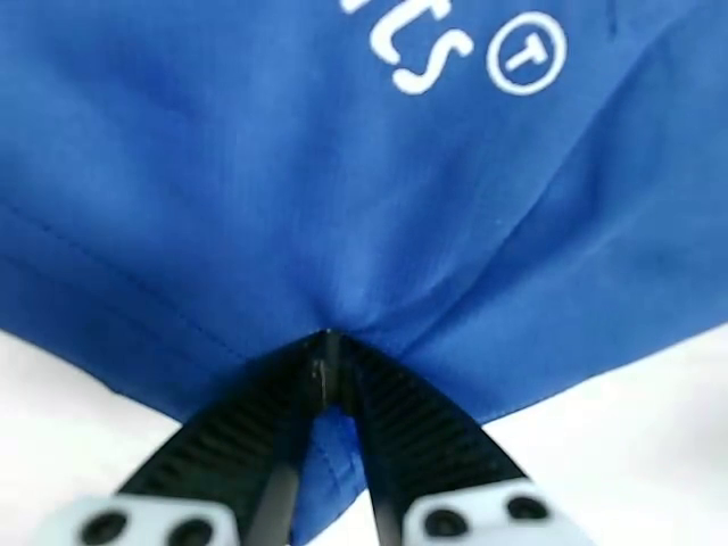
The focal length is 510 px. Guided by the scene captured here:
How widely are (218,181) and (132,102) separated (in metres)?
0.021

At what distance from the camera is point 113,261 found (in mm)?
110

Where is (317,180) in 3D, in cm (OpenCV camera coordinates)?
(-1.0, -2.0, 11.1)

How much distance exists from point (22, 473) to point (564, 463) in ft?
0.475

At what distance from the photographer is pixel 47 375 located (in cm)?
11.6

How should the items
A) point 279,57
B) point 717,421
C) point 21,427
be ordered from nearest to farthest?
point 279,57 < point 21,427 < point 717,421

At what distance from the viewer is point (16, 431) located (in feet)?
0.398

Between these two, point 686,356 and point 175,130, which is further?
point 686,356

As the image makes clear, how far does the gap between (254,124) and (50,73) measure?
3.7cm

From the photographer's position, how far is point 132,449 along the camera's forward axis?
0.130 meters

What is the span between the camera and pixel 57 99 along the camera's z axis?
0.313 feet

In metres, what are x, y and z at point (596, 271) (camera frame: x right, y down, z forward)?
(0.058, 0.000, 0.129)

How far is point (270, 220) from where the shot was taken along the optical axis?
4.43 inches

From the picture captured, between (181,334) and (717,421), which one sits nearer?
(181,334)

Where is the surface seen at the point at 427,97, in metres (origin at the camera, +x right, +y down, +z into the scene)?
(0.013, -0.037, 0.108)

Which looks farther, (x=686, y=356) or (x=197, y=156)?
(x=686, y=356)

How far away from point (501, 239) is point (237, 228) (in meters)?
0.062

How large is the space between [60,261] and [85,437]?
47mm

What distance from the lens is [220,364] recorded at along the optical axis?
0.400 ft

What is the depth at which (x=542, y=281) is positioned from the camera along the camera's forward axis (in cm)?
12.7

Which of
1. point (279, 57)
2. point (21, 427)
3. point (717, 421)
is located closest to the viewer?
point (279, 57)

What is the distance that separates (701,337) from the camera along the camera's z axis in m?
0.133

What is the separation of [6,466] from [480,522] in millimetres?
117
